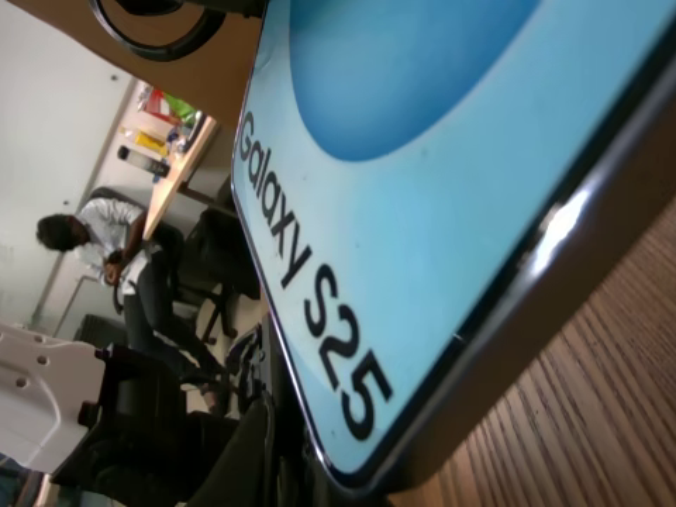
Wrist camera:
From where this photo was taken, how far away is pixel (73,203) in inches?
94.2 in
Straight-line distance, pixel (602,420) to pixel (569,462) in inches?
0.9 in
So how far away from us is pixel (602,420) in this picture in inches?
7.8 in
